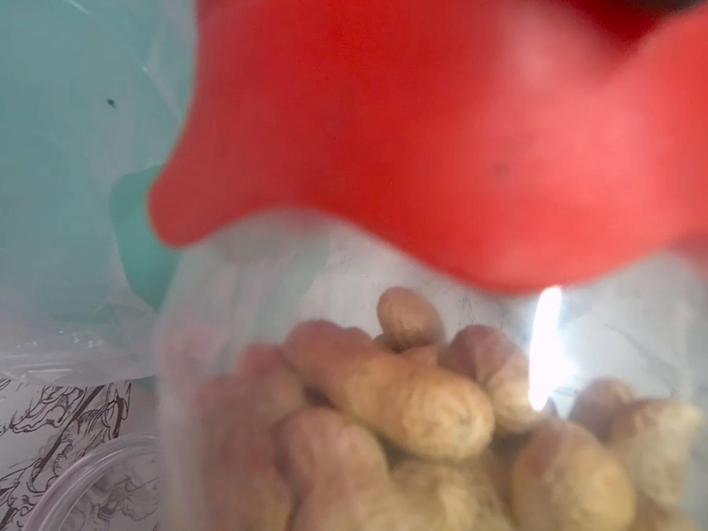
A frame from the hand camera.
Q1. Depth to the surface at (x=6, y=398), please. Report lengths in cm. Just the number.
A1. 33.3

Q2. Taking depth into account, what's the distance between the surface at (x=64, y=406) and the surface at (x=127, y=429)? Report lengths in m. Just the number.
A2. 0.052

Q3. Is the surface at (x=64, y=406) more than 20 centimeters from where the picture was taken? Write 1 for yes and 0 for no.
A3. 1

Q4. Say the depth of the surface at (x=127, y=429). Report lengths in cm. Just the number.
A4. 30.8

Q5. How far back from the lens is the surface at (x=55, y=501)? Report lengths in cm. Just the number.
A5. 29.0

